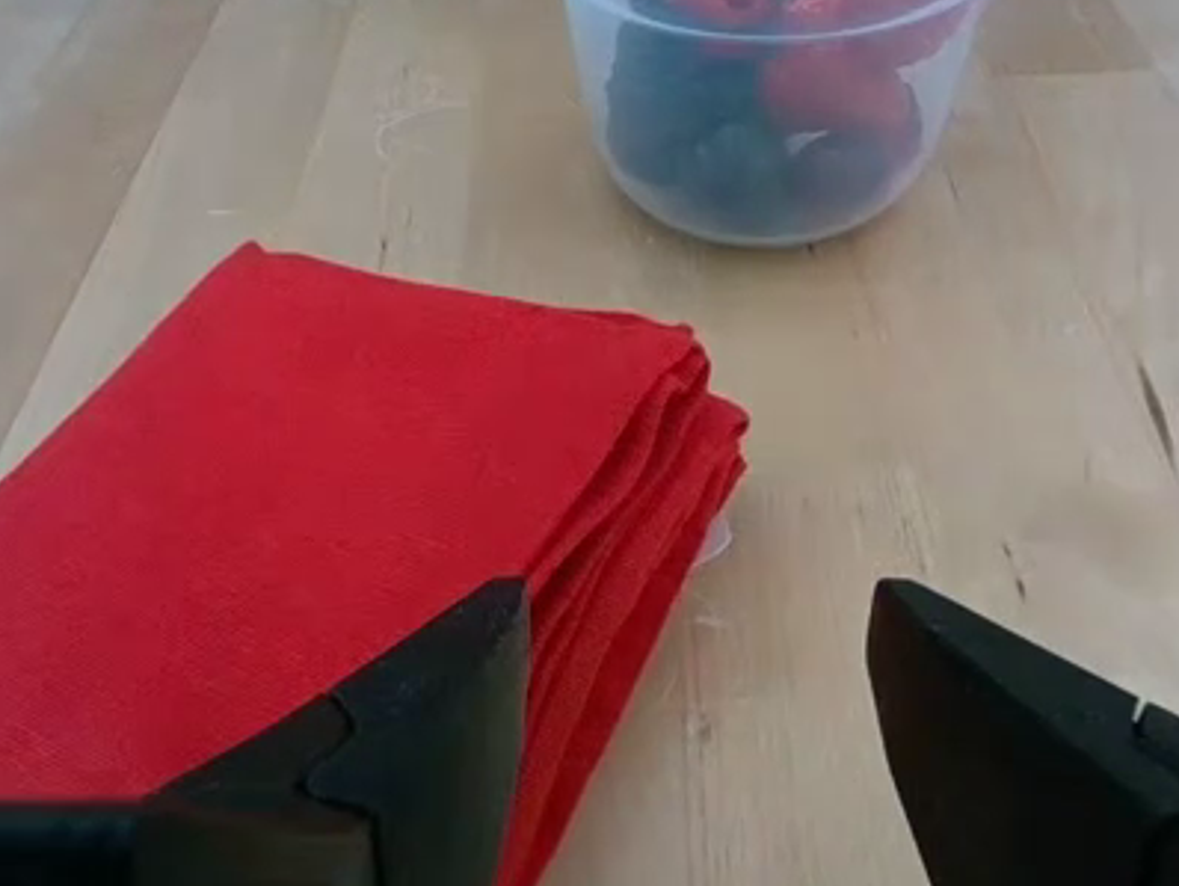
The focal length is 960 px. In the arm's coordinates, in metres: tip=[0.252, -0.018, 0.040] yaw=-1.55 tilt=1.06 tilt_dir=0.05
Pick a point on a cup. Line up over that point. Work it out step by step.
Cup: pixel (783, 96)
Where the gripper would land: (702, 801)
Gap right in the image ≈ 0.021 m
Gap up in the image ≈ 0.118 m
Image right, in the arm's axes = (cos(yaw), sin(yaw)) = (cos(-1.55), sin(-1.55)) = (0.021, -1.000)
Image up, in the arm's axes = (-sin(yaw), cos(yaw)) = (1.000, 0.021)
Move = gap right · image right + gap up · image up = 0.021 · (0.021, -1.000) + 0.118 · (1.000, 0.021) = (0.118, -0.019) m
Goal = tip + move = (0.252, -0.018) + (0.118, -0.019) = (0.370, -0.037) m
Distance to move = √(0.118² + (-0.019)²) = 0.120 m
Lined up already (within 0.02 m)? 0.120 ≥ 0.02, so no
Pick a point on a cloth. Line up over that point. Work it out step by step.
Cloth: pixel (282, 558)
Where the gripper would land: (702, 801)
Gap right in the image ≈ -0.061 m
Gap up in the image ≈ 0.025 m
Image right, in the arm's axes = (cos(yaw), sin(yaw)) = (cos(-1.55), sin(-1.55)) = (0.021, -1.000)
Image up, in the arm's axes = (-sin(yaw), cos(yaw)) = (1.000, 0.021)
Move = gap right · image right + gap up · image up = -0.061 · (0.021, -1.000) + 0.025 · (1.000, 0.021) = (0.024, 0.062) m
Goal = tip + move = (0.252, -0.018) + (0.024, 0.062) = (0.276, 0.044) m
Distance to move = √(0.024² + 0.062²) = 0.066 m
Lined up already (within 0.02 m)? 0.066 ≥ 0.02, so no
